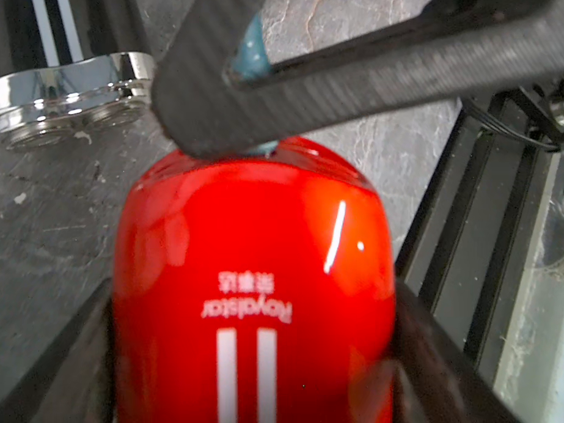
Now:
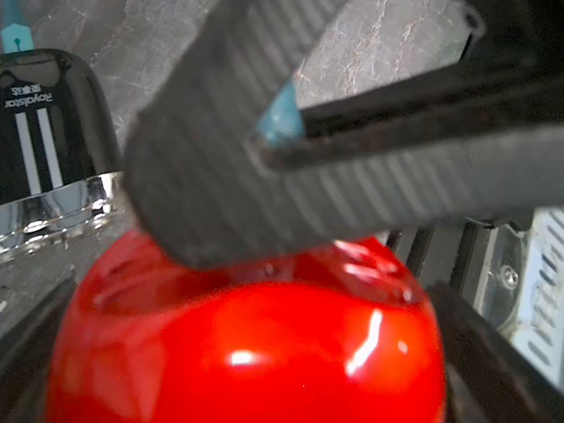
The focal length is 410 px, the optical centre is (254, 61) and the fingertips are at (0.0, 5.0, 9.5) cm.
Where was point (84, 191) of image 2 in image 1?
[108, 70]
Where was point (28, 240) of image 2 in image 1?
[46, 118]
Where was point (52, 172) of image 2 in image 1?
[71, 44]
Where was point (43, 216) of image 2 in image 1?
[63, 91]
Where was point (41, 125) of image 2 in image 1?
out of view
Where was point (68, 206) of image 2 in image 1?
[89, 84]
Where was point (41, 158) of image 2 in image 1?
[58, 28]
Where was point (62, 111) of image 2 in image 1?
out of view
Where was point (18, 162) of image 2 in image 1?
[34, 30]
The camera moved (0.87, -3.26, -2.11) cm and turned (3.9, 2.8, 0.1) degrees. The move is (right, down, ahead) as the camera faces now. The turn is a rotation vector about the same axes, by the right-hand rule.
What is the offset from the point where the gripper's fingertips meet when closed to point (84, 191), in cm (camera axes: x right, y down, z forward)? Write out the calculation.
Match in image 1: (108, 70)
Lens distortion: small
With the camera's turn undone = (108, 70) rotated by (-3.9, -2.8, -0.1) degrees = (84, 99)
Parallax in y = 99 - 191 = -92 px
Pixels from centre = 99 - 61 = 38 px
Depth = (focal length * move down - pixels from centre * move ahead) / parallax = (410 * (-3.26) - 38 * (-2.11)) / (-92) = (-1336.6 - (-80.18)) / (-92) = -1256.42 / (-92) = 13.7 cm
Right of the camera: about -5.7 cm
Down from the camera: about 4.1 cm
Offset = (right, down, depth) - fingertips = (-5.7, 4.1, 13.7) - (0.0, 5.0, 9.5) = (-5.7, -0.9, 4.2) cm
Is that point where the fingertips would close? no
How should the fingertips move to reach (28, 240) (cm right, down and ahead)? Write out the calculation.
Match in image 1: (46, 118)
Lens distortion: small, but non-square pixels can throw off triangulation
Depth by eye: about 13.5 cm
Right of the camera: about -7.4 cm
Down from the camera: about 5.5 cm
Offset = (right, down, depth) - fingertips = (-7.4, 5.5, 13.5) - (0.0, 5.0, 9.5) = (-7.4, 0.5, 4.0) cm
Is that point where the fingertips would close? no
